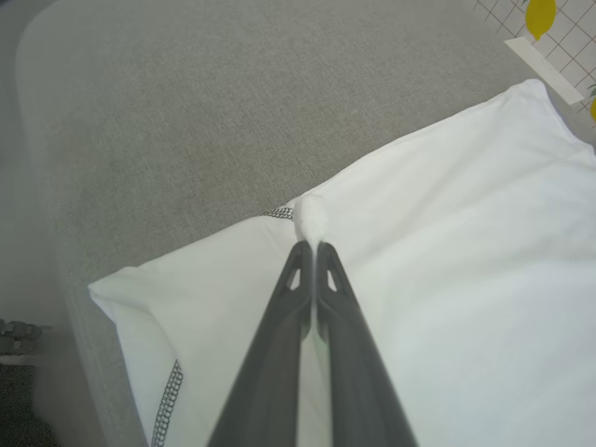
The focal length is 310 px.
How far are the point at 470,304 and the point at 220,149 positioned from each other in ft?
0.68

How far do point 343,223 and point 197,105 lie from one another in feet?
0.51

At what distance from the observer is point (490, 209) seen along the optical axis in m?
0.22

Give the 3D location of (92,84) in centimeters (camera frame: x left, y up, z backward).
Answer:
(18.0, 12.2, -26.8)

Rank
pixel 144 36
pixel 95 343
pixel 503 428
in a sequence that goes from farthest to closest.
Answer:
pixel 144 36
pixel 95 343
pixel 503 428

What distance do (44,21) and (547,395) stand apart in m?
0.53

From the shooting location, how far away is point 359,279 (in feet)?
0.65

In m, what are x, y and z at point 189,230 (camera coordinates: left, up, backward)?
(0.075, -0.005, -0.214)

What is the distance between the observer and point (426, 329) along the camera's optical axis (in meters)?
0.19

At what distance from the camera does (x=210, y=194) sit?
0.731 ft

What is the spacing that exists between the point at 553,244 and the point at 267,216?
20.7 cm

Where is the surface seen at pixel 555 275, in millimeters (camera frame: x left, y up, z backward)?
(-179, -37, -207)

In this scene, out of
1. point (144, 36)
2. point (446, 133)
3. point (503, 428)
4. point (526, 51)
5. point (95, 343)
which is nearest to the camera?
point (503, 428)

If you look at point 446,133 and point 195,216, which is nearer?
point 195,216

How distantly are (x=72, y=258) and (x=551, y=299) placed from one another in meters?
0.33

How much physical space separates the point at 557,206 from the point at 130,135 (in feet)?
1.12

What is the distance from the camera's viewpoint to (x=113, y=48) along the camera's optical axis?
282 mm

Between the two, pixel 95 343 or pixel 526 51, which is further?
pixel 526 51

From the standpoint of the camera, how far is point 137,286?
0.19 meters

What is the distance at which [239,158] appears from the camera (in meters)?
0.23

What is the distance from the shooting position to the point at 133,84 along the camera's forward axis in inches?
10.42

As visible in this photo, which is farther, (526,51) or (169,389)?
(526,51)

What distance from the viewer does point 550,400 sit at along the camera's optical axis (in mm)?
175
